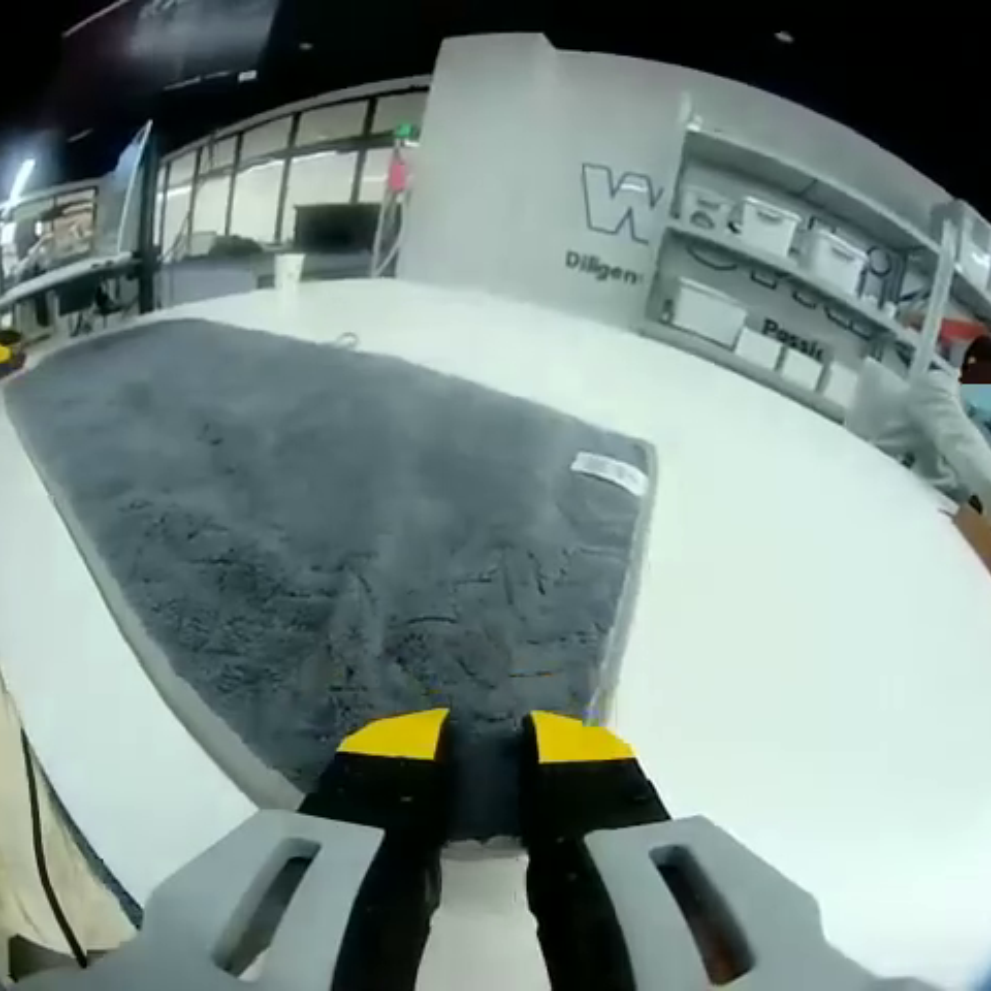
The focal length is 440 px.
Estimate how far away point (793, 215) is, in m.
1.186
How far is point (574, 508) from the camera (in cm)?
23.5
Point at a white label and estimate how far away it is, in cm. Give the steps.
Pixel: (610, 471)
Opposite edges: (574, 457), (647, 486)
Size in pixels = √((647 - 574)² + (486 - 457)²) = 79 px
True size ≈ 5.3 cm
Distance = focal length × true size / size in pixels = 440 × 5.3 / 79 = 29.5 cm
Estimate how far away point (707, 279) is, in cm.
200.9
